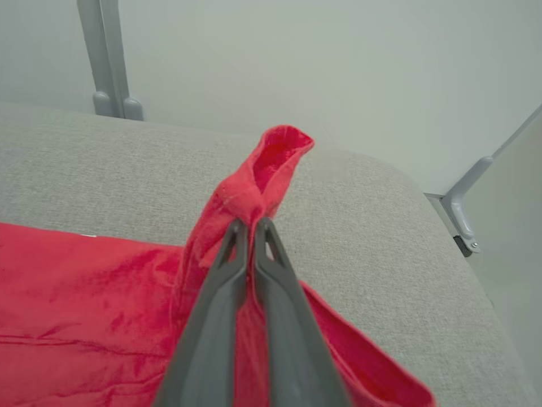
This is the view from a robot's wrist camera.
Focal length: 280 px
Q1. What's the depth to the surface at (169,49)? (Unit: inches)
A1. ~20.9 inches

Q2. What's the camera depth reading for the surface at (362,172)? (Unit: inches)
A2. ~15.4 inches

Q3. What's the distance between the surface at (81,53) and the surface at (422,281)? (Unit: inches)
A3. ~27.5 inches

